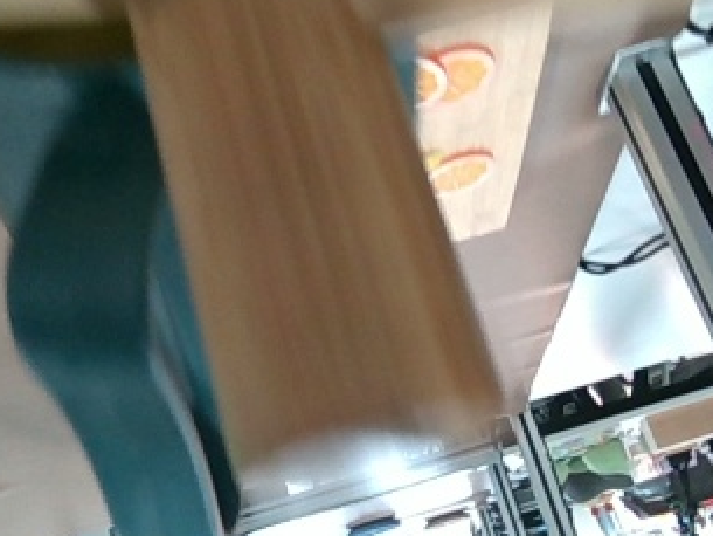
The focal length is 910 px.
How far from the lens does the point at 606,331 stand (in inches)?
53.93

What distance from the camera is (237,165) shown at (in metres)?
0.079

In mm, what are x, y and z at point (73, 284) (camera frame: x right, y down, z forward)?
(-35, 2, 109)

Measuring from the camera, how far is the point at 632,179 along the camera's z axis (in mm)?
842

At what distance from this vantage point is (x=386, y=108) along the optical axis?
3.21 inches

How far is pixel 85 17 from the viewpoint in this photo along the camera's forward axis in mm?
88

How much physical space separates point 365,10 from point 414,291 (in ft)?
0.093

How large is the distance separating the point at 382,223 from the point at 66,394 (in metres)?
0.063

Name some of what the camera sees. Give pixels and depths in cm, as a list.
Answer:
- post (286, 125): 7.9 cm
- cup (85, 291): 10.9 cm

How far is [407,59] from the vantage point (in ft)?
0.295

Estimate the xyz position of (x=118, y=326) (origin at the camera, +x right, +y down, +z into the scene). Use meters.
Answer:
(-0.029, 0.007, 0.109)

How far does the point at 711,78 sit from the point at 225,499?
2.164 feet

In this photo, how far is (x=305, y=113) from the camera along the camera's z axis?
79 millimetres

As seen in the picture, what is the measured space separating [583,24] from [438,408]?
0.539 m

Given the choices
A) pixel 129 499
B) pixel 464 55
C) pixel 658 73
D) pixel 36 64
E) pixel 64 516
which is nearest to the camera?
pixel 36 64

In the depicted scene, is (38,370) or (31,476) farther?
(31,476)

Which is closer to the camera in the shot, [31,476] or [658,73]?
[658,73]

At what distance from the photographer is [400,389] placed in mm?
70
